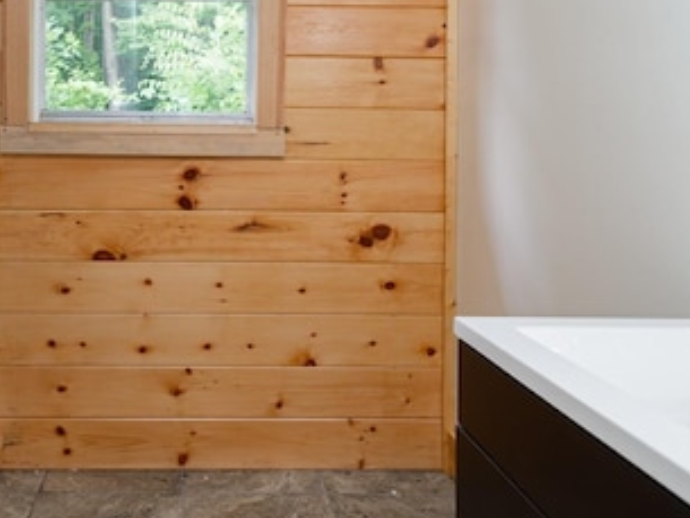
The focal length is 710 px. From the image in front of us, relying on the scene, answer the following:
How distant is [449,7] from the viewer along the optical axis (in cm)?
236

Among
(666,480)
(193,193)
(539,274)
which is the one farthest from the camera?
(193,193)

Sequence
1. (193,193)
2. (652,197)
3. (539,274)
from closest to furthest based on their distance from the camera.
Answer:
(652,197) < (539,274) < (193,193)

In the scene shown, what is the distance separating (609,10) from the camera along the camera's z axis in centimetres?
159

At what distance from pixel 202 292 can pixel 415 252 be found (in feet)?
2.38

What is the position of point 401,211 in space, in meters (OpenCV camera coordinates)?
(0.17, -0.17, 2.44)

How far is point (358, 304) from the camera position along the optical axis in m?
2.46

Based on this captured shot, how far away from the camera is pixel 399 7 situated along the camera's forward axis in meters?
2.33

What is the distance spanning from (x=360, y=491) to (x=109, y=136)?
54.7 inches

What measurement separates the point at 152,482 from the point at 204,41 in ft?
4.84

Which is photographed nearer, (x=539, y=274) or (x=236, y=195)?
(x=539, y=274)

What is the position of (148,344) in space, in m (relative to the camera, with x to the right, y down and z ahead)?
(-0.66, 0.28, 2.33)

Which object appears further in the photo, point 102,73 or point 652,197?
point 102,73

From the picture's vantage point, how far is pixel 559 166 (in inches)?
71.6

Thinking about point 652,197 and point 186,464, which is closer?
point 652,197

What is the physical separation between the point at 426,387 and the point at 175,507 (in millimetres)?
917

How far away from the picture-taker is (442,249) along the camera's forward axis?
8.15 ft

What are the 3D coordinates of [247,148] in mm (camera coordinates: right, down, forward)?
(-323, -365, 2276)

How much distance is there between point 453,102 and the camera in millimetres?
2405

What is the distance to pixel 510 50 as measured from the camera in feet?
6.68

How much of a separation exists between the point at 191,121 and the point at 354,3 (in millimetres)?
666

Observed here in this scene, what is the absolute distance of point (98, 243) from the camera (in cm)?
225

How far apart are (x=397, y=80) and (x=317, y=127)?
0.31 m
